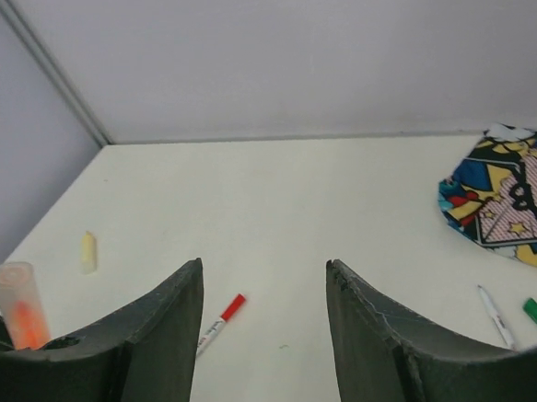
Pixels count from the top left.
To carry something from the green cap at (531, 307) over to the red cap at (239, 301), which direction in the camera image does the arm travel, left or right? left
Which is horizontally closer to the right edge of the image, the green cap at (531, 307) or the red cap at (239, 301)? the green cap
